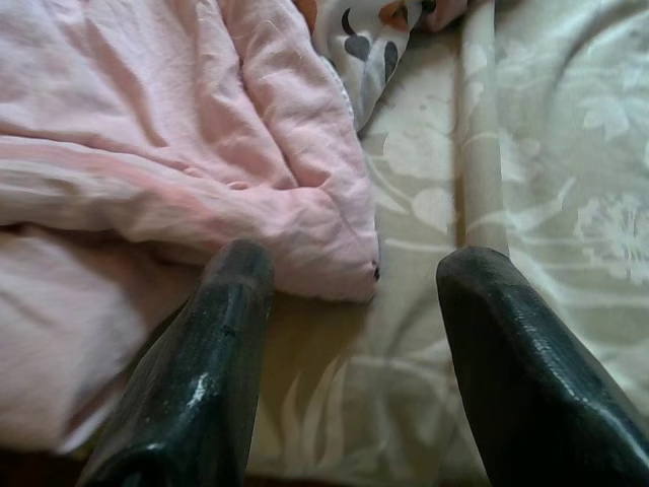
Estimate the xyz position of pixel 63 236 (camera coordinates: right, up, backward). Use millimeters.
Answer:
(-93, 2, -142)

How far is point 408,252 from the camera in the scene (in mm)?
218

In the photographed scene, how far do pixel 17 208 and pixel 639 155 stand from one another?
32.7 cm

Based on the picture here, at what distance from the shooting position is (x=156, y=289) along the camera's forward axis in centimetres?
16.2

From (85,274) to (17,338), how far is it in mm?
27

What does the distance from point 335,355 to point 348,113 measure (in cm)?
12.8

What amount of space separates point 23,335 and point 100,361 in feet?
0.08

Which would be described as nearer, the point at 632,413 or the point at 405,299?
the point at 632,413

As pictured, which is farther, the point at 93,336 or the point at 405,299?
the point at 405,299

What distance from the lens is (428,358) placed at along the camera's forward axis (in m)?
0.20

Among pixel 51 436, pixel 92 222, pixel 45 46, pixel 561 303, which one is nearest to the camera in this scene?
pixel 51 436

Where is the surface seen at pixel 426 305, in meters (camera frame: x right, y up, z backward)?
(0.051, -0.032, -0.209)

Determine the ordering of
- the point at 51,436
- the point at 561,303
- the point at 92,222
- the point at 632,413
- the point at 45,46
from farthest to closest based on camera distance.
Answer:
the point at 561,303, the point at 45,46, the point at 92,222, the point at 51,436, the point at 632,413

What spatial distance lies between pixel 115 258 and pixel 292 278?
0.07 meters

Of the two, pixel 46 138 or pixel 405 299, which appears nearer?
pixel 46 138

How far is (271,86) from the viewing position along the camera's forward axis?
20.7 cm

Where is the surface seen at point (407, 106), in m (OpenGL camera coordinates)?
(0.052, 0.090, -0.265)

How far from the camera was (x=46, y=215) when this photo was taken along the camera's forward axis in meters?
0.14

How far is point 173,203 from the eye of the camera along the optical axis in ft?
0.50

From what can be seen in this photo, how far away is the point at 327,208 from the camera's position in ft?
0.59

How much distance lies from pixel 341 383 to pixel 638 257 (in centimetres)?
18.0

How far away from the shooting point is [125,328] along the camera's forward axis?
0.476ft

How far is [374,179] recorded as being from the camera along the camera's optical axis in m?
0.24
